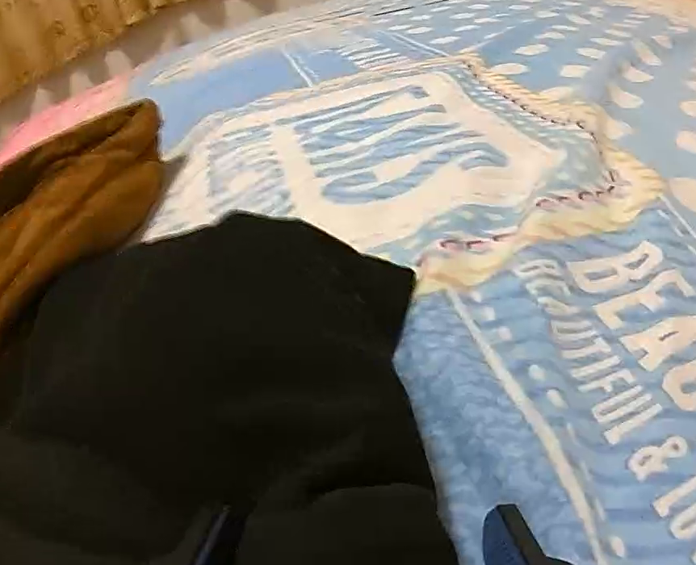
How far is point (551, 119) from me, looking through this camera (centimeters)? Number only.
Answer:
25.9
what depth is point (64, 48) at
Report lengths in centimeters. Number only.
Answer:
152.6
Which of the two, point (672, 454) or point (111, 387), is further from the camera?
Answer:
point (111, 387)
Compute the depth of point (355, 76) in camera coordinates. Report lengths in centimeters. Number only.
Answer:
40.1
